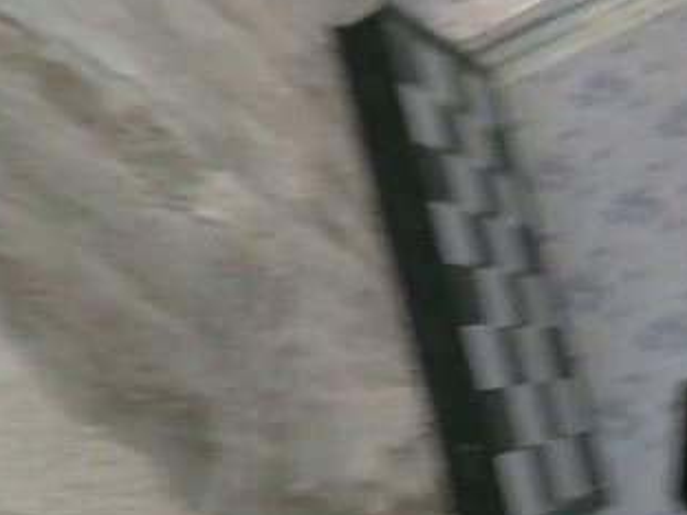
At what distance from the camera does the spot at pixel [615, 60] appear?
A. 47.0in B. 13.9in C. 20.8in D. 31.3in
D
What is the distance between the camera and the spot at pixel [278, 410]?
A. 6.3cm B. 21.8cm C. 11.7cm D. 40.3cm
D
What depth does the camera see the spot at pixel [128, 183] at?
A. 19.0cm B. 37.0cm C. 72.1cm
B
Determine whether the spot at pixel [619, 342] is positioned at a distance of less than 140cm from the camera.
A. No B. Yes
B
